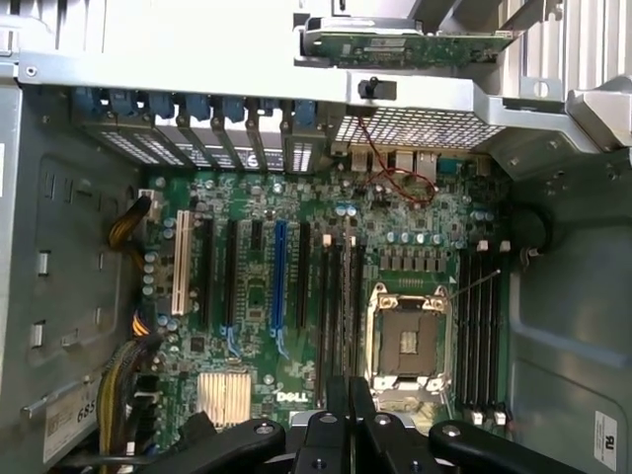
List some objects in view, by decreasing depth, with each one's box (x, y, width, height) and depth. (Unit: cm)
red wire: [357, 118, 79, 87]; 33.6 cm
green circuit board: [142, 158, 366, 288]; 33.0 cm
green circuit board: [312, 30, 202, 39]; 31.1 cm
black yellow cable bundle: [132, 311, 18, 26]; 29.2 cm
black yellow cable bundle: [108, 196, 44, 73]; 26.2 cm
black yellow cable bundle: [97, 334, 65, 121]; 24.3 cm

